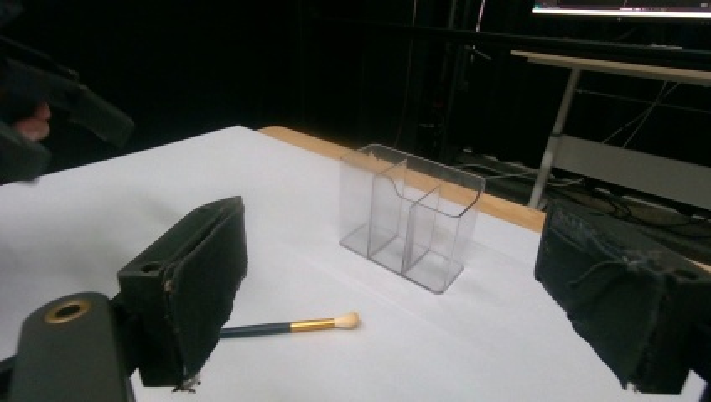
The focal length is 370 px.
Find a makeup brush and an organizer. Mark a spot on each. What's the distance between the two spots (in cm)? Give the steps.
Makeup brush: at (346, 322), depth ~ 29.5 cm
Organizer: at (403, 226), depth ~ 33.6 cm
Difference across the image ~ 9.1 cm
Depth difference = 33.6 - 29.5 = 4.1 cm
Straight-line distance = sqrt(difference across the image**2 + depth difference**2) = sqrt(9.1**2 + 4.1**2) = 10.0 cm
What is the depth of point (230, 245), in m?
0.085
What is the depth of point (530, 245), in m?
0.415
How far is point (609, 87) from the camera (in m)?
1.641
